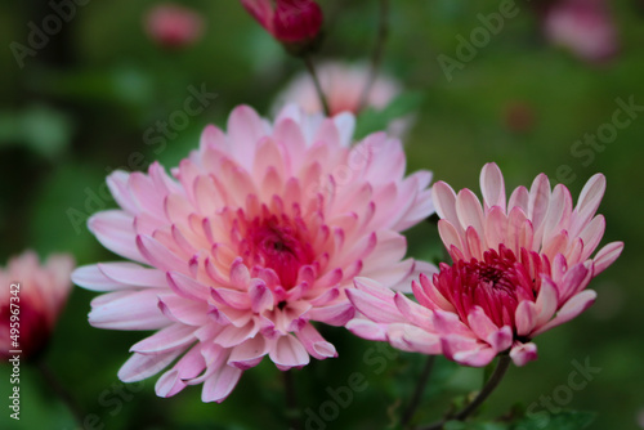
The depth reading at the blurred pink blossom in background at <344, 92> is 46.1 cm.
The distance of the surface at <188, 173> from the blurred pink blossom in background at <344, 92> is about 22.0 cm.
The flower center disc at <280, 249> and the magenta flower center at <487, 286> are 5.8 cm apart.
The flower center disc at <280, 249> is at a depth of 24.7 cm.
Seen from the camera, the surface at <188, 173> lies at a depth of 24.9 cm.
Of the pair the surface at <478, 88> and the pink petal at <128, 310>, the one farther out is the surface at <478, 88>.
